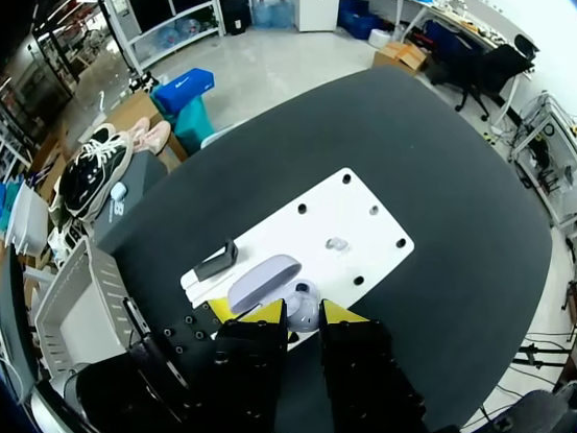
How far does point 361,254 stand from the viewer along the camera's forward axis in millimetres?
275

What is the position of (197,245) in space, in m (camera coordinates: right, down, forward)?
(-0.133, 0.042, 0.301)

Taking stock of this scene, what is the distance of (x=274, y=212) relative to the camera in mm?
312

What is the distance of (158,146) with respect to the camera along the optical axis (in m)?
0.66

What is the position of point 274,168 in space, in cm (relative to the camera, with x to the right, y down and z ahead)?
(-2.2, -7.5, 33.8)

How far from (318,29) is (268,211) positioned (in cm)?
271.6

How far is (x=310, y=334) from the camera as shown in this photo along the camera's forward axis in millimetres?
245

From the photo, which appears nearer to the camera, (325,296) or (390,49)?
(325,296)

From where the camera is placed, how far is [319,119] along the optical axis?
0.37 metres

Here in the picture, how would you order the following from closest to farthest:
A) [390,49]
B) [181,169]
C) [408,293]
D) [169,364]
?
1. [169,364]
2. [408,293]
3. [181,169]
4. [390,49]

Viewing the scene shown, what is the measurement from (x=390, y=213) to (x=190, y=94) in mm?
1230

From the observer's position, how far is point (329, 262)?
0.27 meters

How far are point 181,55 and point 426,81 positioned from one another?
284.3cm

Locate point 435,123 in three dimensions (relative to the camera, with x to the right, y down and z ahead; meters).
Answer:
(0.311, -0.202, 0.364)

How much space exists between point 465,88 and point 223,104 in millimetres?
2151

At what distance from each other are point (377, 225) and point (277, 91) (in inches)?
62.03

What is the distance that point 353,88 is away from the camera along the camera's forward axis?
40.7 cm

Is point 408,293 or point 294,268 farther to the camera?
point 408,293

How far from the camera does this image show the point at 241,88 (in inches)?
61.18

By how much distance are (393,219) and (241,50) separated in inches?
97.56

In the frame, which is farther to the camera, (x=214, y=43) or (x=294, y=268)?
(x=214, y=43)

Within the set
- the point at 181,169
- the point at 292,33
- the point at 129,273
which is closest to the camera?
the point at 129,273

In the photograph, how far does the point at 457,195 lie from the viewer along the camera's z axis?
304 mm
